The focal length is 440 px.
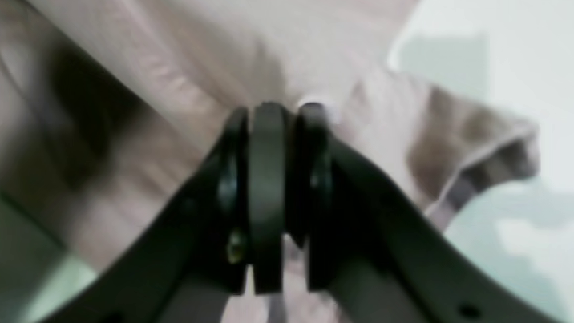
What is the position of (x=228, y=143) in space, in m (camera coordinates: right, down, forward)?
(-0.013, -0.004, 0.098)

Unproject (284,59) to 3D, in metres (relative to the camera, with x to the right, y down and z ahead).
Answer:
(-0.001, -0.048, 0.206)

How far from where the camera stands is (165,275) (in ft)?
0.221

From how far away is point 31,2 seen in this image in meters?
0.226

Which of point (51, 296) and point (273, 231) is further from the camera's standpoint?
point (51, 296)

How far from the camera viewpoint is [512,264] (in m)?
0.229

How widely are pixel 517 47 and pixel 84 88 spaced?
226mm

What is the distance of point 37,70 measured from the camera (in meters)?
0.230

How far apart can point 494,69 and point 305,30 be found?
0.101 m

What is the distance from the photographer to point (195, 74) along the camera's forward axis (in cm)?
21.9

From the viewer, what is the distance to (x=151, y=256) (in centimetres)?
7.1

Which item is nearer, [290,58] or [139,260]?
[139,260]

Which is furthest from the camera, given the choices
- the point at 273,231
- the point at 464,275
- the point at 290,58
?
the point at 290,58

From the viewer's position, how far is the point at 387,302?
0.234 feet

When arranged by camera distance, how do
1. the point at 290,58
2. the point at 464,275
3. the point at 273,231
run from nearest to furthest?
the point at 464,275
the point at 273,231
the point at 290,58

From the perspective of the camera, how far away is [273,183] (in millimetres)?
92

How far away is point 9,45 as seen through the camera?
0.757 feet

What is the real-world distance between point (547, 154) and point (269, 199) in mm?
192

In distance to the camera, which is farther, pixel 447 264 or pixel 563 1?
pixel 563 1

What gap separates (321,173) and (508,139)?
0.169m

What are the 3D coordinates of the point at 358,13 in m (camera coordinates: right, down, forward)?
(0.036, -0.075, 0.223)

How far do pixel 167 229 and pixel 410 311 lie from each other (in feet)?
0.140

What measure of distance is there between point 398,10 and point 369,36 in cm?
2.7
